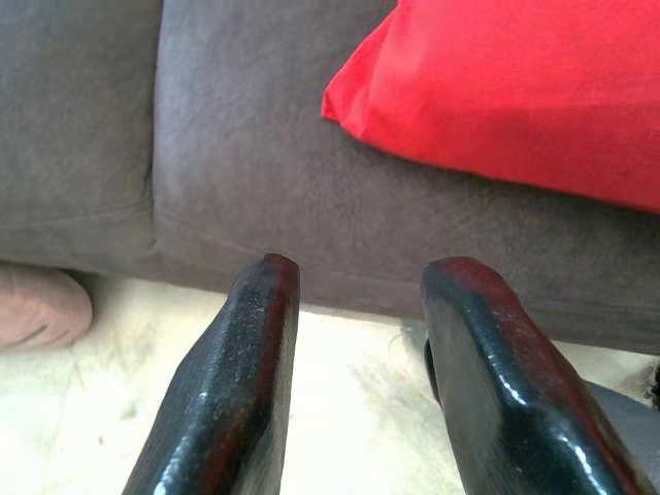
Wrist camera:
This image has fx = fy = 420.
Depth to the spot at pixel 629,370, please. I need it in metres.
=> 0.575 metres
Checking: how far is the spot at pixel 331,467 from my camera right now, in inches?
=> 25.0 inches
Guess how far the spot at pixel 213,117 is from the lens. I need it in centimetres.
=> 28.7 centimetres
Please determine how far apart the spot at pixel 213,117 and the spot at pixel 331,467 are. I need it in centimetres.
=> 56.1 centimetres
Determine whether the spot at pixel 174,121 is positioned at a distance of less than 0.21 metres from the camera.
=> no
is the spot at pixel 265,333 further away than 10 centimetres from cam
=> no
